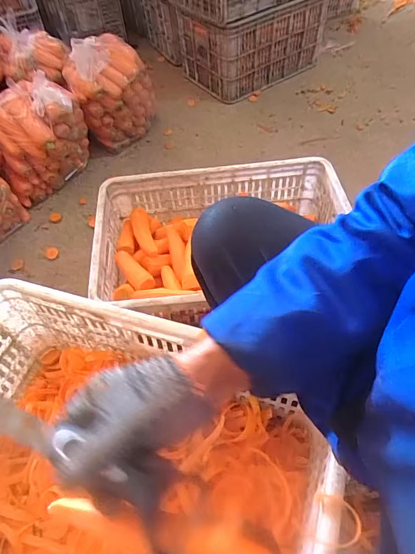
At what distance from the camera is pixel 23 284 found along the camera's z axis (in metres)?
0.65

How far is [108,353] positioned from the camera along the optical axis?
708 mm

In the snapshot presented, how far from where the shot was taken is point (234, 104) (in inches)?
63.10

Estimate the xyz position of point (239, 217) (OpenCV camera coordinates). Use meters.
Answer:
(0.039, -0.073, 0.462)

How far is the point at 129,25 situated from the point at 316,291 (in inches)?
95.34

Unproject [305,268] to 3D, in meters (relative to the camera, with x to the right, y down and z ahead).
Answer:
(0.087, -0.008, 0.337)

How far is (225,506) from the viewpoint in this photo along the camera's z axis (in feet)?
1.92

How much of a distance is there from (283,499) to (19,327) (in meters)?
0.56

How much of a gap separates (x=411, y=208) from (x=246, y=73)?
1476 mm

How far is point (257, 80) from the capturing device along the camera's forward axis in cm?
161.9

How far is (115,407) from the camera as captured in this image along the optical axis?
11.19 inches

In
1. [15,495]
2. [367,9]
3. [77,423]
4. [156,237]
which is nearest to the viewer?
[77,423]

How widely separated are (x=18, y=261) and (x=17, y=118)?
0.42 meters

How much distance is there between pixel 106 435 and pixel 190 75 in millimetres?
1782

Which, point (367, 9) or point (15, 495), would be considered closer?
point (15, 495)

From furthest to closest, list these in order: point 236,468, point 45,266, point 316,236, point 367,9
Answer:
point 367,9 > point 45,266 > point 236,468 > point 316,236

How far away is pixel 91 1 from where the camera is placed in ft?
6.37

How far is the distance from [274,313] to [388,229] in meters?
0.12

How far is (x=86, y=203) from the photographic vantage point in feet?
4.16

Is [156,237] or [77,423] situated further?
[156,237]

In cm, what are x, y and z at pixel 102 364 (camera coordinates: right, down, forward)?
(-19.2, 16.1, 69.6)

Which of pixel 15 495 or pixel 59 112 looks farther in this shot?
pixel 59 112

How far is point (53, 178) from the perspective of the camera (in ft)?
4.08
